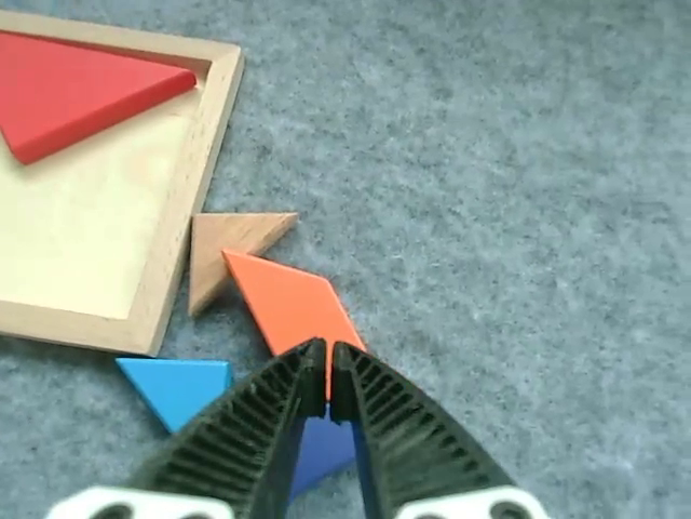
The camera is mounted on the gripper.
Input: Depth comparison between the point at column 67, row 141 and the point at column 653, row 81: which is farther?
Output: point at column 653, row 81
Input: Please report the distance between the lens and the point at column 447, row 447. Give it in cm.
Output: 8.9
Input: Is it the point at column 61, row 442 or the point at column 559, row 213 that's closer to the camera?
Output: point at column 61, row 442
